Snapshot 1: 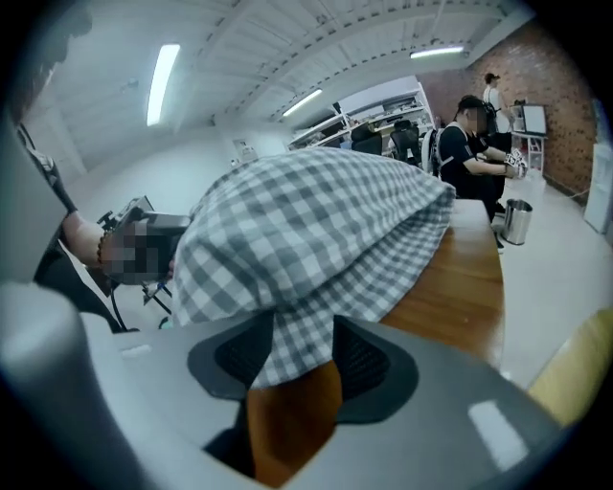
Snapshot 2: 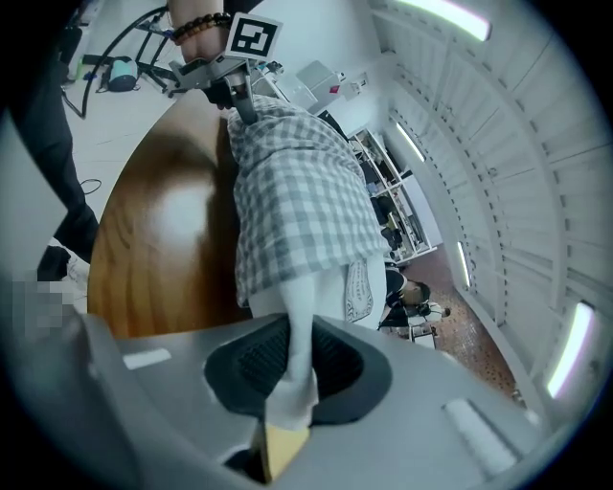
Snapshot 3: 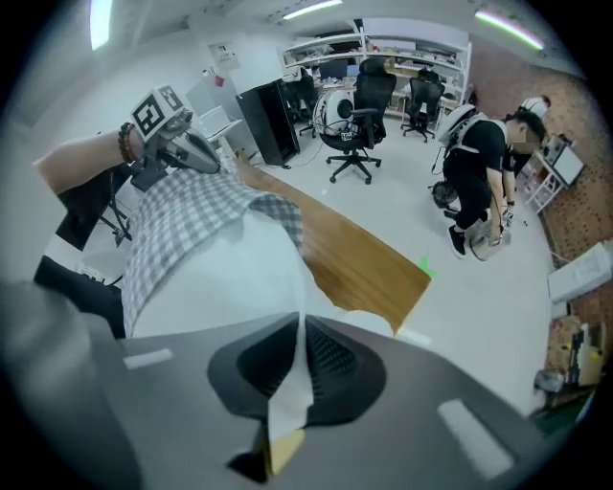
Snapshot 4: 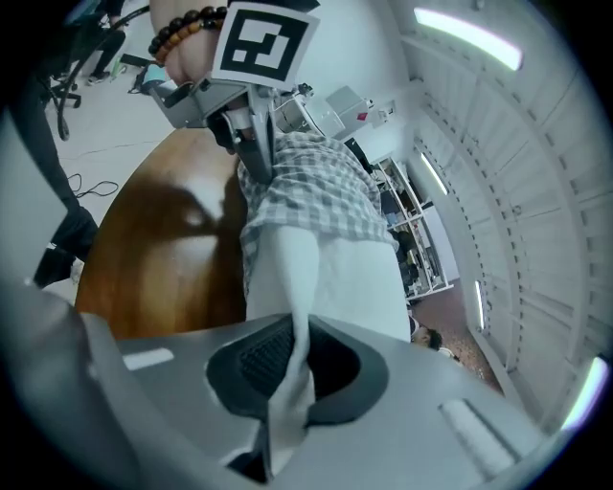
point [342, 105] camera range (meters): 1.58
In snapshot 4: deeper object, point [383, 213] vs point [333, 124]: point [383, 213]
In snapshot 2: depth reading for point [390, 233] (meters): 2.60
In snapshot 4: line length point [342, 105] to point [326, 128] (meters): 0.77
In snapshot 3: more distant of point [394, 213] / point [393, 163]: point [393, 163]
